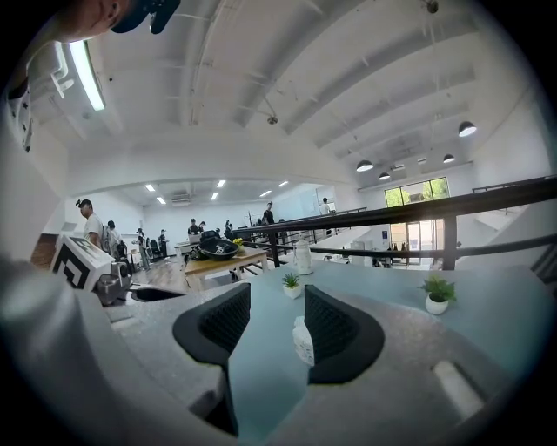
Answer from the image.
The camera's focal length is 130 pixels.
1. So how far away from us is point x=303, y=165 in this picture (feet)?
Approximately 13.5 feet.
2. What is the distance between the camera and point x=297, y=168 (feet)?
13.0 feet from the camera.
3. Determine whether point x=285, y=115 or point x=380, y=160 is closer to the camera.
Should be point x=285, y=115.
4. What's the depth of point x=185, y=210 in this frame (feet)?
Roughly 17.9 feet.
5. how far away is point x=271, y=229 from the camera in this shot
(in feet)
4.7 feet.
